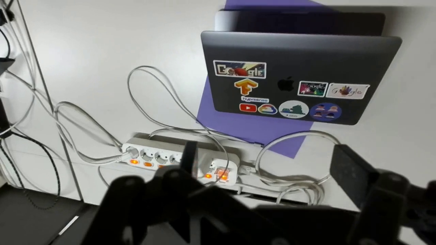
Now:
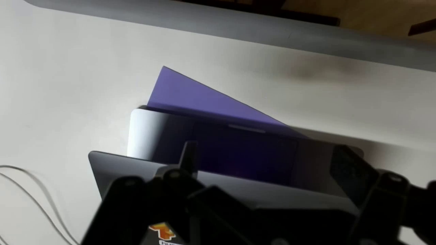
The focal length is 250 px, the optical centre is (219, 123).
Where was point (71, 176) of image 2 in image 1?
[182, 66]
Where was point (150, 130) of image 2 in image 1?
[228, 26]
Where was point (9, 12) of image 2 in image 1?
out of view
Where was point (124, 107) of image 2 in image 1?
[209, 12]
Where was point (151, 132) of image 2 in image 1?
[229, 27]
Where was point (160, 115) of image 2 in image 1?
[234, 13]
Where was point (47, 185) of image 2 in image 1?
[169, 74]
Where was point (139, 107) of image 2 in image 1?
[219, 10]
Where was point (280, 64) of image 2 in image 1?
out of view
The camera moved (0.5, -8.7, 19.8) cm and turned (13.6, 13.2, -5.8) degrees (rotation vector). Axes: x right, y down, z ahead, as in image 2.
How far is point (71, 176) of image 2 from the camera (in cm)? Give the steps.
Same point in image 1: (182, 66)
Lens distortion: small
Corrected for the turn = (182, 66) rotated by (-13.6, -13.2, 5.8) degrees = (125, 118)
Disparity in y = 118 − 176 = -58 px
Pixels from centre = 118 − 123 = -5 px
Depth = (focal length × move down − pixels from centre × move ahead) ÷ disparity = (250 × (-8.7) − (-5) × 19.8) ÷ (-58) = (-2175 − (-99)) ÷ (-58) = -2076 ÷ (-58) = 35.8 cm
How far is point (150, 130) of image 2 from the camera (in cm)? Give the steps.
Same point in image 1: (228, 26)
Lens distortion: small
Corrected for the turn = (228, 26) rotated by (-13.6, -13.2, 5.8) degrees = (177, 87)
Disparity in y = 87 − 130 = -43 px
Pixels from centre = 87 − 123 = -36 px
Depth = (focal length × move down − pixels from centre × move ahead) ÷ disparity = (250 × (-8.7) − (-36) × 19.8) ÷ (-43) = (-2175 − (-712.8)) ÷ (-43) = -1462.2 ÷ (-43) = 34.0 cm
